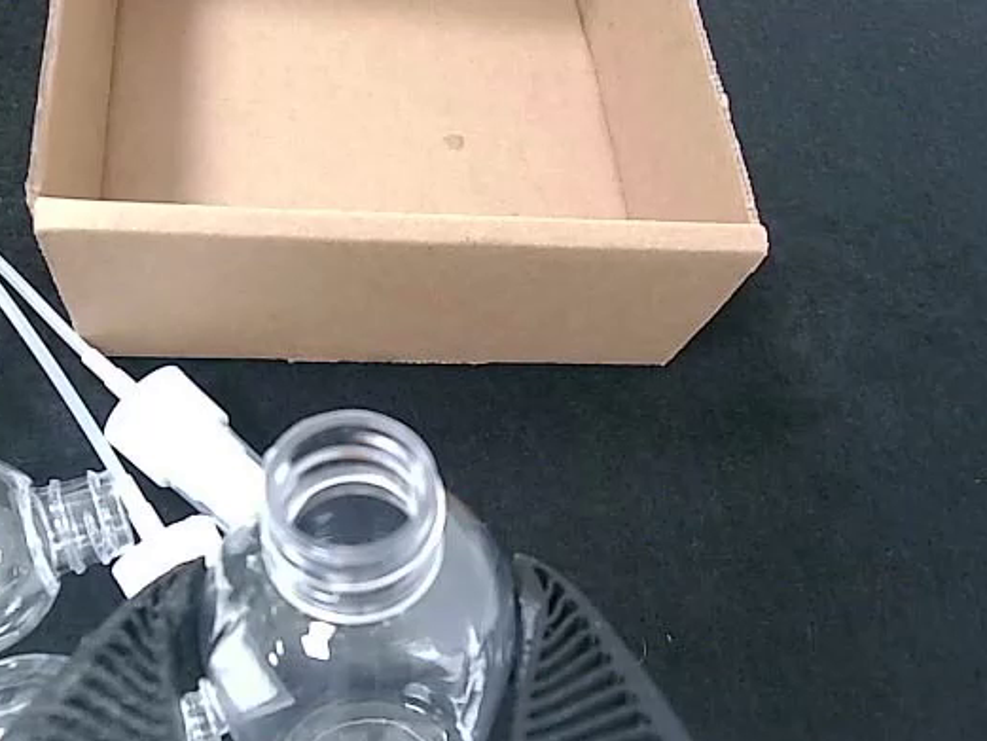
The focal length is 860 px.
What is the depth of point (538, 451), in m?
0.216
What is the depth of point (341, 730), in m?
0.112
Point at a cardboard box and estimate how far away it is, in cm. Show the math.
Location: (398, 287)
Endpoints: (27, 182), (749, 182)
Span in the image = 749 − 27 = 722 px
Actual span ≈ 14.9 cm
Distance = focal length × actual span / span in the image = 860 × 14.9 / 722 = 17.7 cm
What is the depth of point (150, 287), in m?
0.178
